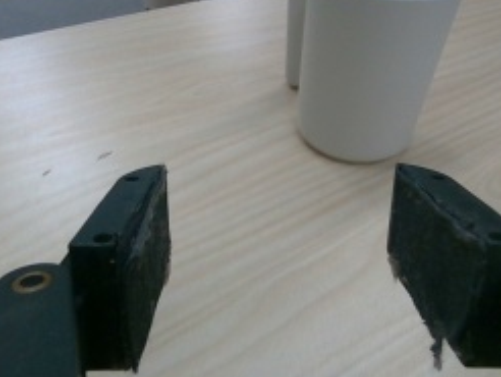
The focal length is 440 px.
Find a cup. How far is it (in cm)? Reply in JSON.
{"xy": [375, 51], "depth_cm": 20.5}
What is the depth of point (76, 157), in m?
0.246
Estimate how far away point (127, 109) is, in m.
0.289
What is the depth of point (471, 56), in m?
0.371
